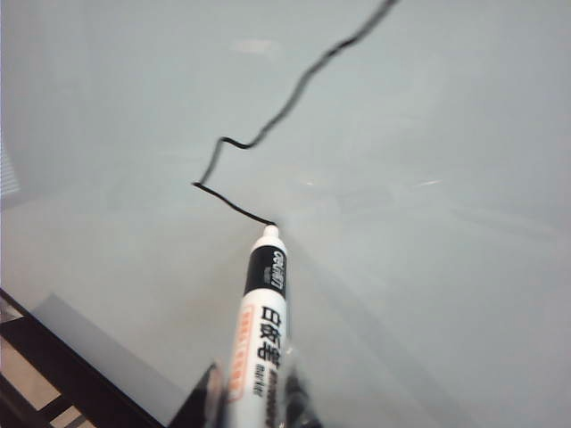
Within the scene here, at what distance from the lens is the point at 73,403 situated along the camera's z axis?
405 millimetres

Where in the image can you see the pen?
[260,322]

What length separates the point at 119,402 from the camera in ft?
1.33

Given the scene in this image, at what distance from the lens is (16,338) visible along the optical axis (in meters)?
0.48

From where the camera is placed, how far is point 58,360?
450 mm

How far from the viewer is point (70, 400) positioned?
409 mm

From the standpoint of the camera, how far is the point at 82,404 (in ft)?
1.32
